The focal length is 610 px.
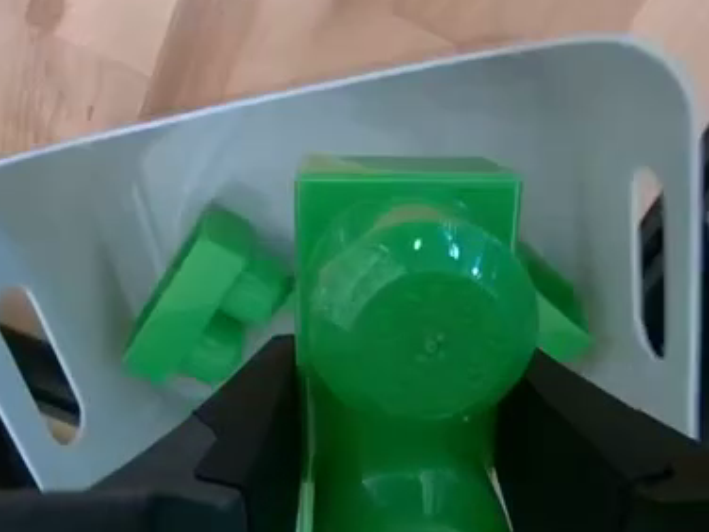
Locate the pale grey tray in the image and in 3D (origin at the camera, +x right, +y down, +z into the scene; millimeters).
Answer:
(295, 117), at (-22, -54, 223)

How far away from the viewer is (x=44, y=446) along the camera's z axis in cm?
19.5

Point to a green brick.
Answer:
(408, 212)

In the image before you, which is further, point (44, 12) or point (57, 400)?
point (57, 400)

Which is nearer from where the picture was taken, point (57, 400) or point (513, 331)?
point (513, 331)

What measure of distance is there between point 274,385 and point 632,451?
43 mm

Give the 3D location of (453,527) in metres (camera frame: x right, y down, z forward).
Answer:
(0.012, 0.032, 0.075)

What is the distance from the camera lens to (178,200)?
0.778 ft

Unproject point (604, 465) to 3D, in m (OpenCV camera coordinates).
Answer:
(0.025, 0.020, 0.062)

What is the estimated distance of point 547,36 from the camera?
0.211 meters

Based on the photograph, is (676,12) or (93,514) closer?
(93,514)

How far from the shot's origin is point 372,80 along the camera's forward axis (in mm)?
217

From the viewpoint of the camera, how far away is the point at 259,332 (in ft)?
0.775

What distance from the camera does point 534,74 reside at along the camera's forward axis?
216 millimetres

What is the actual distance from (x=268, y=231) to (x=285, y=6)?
0.083 metres

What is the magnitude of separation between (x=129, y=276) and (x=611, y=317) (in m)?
0.184

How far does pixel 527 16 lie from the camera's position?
20.8 cm

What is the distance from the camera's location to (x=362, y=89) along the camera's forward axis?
0.218 m

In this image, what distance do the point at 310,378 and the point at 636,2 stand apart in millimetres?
189
